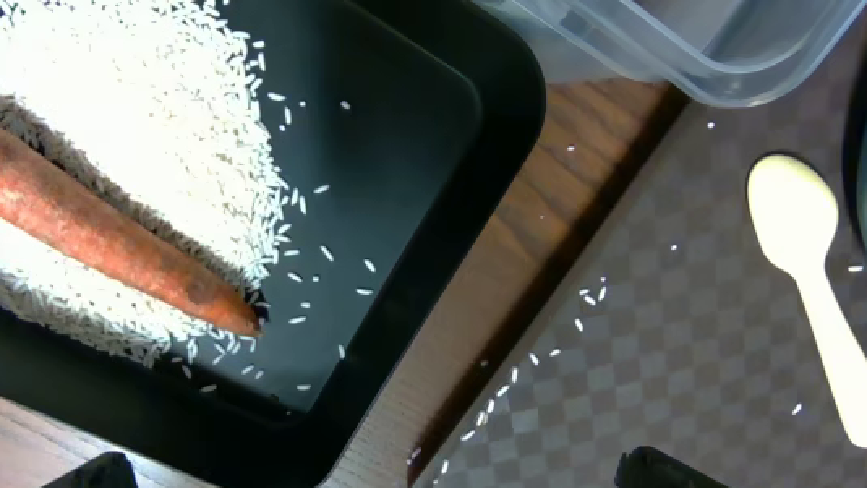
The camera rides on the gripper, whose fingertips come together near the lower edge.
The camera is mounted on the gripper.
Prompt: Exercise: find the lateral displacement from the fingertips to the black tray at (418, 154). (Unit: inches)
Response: Right: 0.7 inches

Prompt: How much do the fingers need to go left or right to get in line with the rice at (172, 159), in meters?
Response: Left: 0.075 meters

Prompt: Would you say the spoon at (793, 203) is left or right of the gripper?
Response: Right

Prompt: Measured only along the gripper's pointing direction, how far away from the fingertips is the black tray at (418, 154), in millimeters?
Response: Roughly 137 millimeters

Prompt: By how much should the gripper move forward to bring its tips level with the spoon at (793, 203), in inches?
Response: Roughly 5.7 inches

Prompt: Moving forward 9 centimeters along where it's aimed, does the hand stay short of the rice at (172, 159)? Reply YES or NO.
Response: YES

